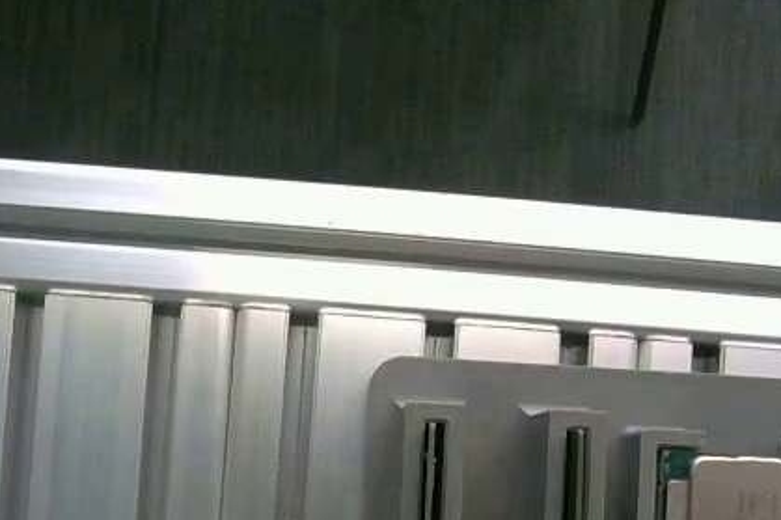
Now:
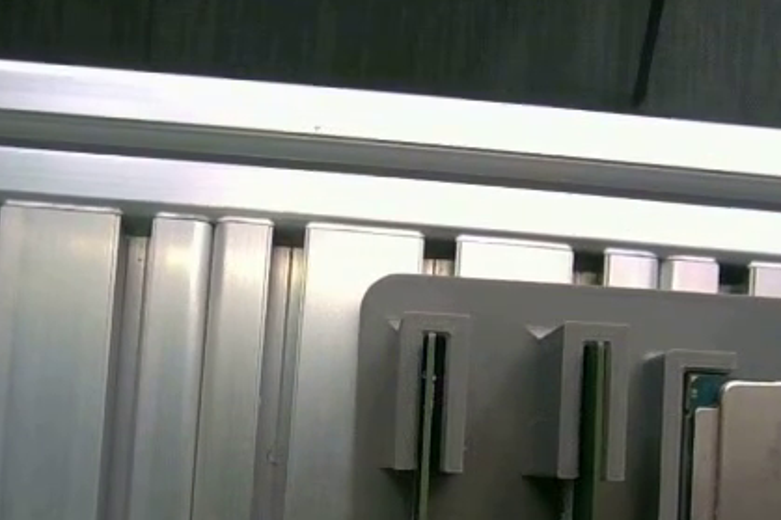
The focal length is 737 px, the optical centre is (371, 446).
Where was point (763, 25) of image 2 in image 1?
[759, 44]
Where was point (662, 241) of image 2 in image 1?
[641, 323]
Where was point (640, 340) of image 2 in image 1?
[619, 416]
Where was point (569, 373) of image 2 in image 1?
[553, 456]
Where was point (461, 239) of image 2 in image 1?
[459, 322]
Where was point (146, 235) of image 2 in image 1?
[175, 317]
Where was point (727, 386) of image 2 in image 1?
[697, 461]
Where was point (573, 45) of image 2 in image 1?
[573, 65]
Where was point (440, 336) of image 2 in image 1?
[440, 423]
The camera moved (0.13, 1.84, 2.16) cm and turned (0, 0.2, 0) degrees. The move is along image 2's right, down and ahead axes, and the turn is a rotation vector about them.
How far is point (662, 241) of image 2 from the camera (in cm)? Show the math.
Match in image 1: (641, 323)
Lens distortion: small
Without the rotation = (641, 323) rotated by (0, -0.2, 0) degrees = (638, 323)
Parallax in y = 323 - 241 = 82 px
Pixels from centre = 323 - 446 = -123 px
Depth = (focal length * move down - pixels from centre * move ahead) / parallax = (737 * 1.84 - (-123) * 2.16) / 82 = (1356.08 - (-265.68)) / 82 = 1621.76 / 82 = 19.8 cm
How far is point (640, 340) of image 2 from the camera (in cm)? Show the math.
Match in image 1: (619, 416)
Lens distortion: small
Without the rotation = (619, 416) rotated by (0, -0.2, 0) degrees = (616, 416)
Parallax in y = 416 - 340 = 76 px
Pixels from centre = 416 - 446 = -30 px
Depth = (focal length * move down - pixels from centre * move ahead) / parallax = (737 * 1.84 - (-30) * 2.16) / 76 = (1356.08 - (-64.8)) / 76 = 1420.88 / 76 = 18.7 cm
